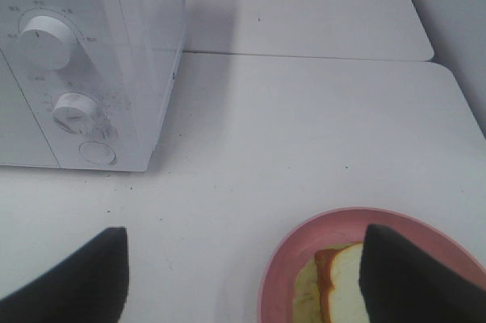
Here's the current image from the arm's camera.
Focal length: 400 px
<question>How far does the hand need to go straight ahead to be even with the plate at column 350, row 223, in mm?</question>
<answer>239 millimeters more.</answer>
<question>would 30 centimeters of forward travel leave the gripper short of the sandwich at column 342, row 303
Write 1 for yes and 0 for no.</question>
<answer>0</answer>
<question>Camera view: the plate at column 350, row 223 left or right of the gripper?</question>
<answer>Right, judging by the image.</answer>
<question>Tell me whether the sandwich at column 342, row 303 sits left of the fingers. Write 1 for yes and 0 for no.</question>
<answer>0</answer>
